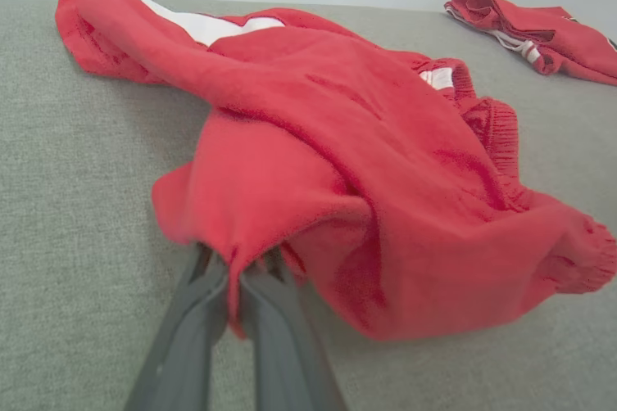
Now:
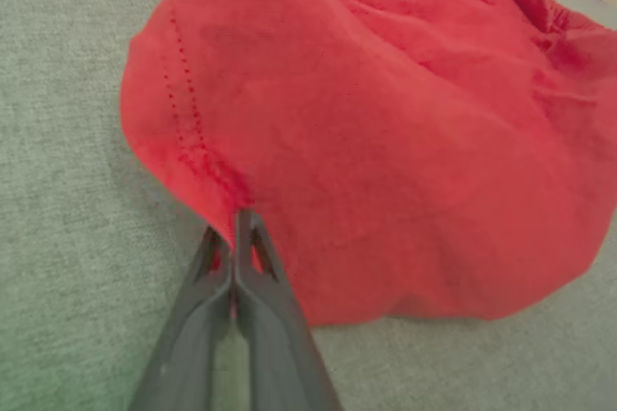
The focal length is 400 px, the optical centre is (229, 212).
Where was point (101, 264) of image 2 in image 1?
[234, 396]
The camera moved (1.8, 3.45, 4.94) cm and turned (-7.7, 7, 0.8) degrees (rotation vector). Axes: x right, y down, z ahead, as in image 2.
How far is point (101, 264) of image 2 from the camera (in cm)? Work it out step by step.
Match in image 1: (234, 396)
Lens distortion: small
Corrected for the turn = (234, 396) rotated by (7.7, -7, -0.8) degrees = (188, 335)
Shift in x = 188 - 101 = 87 px
Pixels from centre = 188 - 229 = -41 px
Depth = (focal length · move right - pixels from centre · move ahead) / shift = (400 · 1.8 - (-41) · 4.94) / 87 = (720 - (-202.54)) / 87 = 922.54 / 87 = 10.6 cm
